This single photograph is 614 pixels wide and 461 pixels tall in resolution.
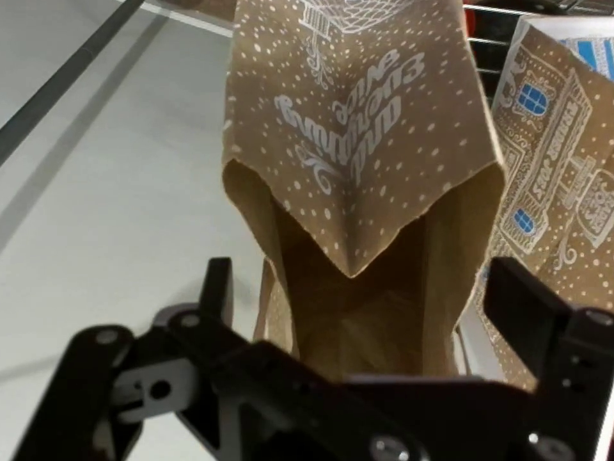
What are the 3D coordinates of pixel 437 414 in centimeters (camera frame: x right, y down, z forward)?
(2.4, 3.5, 9.0)

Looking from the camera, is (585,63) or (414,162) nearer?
(414,162)

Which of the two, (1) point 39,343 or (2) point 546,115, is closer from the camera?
(2) point 546,115

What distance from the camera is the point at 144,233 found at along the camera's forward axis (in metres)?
0.701

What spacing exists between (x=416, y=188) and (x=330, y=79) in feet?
0.486

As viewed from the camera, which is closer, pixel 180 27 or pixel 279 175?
pixel 279 175

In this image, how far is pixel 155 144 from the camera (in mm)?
861

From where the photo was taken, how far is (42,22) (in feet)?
3.451

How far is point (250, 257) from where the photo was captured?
727 mm

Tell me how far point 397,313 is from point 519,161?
194 millimetres

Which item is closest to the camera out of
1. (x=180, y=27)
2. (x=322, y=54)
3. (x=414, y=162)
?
(x=414, y=162)

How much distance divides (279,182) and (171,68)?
100.1 centimetres

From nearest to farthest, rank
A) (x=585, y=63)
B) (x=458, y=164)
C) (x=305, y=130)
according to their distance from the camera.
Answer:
(x=458, y=164) → (x=305, y=130) → (x=585, y=63)

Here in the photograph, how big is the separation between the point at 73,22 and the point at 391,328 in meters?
1.078

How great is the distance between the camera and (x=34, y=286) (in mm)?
585

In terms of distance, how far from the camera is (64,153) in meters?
0.775

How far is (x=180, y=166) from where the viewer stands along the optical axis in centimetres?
83.6

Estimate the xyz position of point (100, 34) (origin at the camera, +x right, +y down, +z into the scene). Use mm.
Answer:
(-355, -337, 785)

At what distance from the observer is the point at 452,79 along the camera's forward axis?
218 millimetres

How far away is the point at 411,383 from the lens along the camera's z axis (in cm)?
9.9

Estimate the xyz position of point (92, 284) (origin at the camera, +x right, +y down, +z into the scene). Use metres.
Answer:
(-0.289, 0.073, 0.613)

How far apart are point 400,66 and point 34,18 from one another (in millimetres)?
1115

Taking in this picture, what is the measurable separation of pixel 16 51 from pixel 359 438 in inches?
44.87
